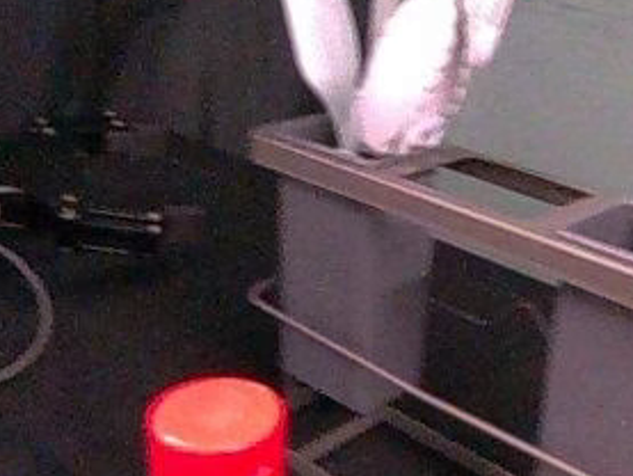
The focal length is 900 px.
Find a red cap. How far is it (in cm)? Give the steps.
Location: (215, 429)
Opposite edges: (149, 457), (284, 457)
Size in the image = 284 - 149 = 135 px
Real size ~ 2.9 cm
Distance = focal length * real size / size in the image = 900 * 2.9 / 135 = 19.3 cm
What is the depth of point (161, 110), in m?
1.005
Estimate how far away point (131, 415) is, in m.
0.469
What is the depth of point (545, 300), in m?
0.632
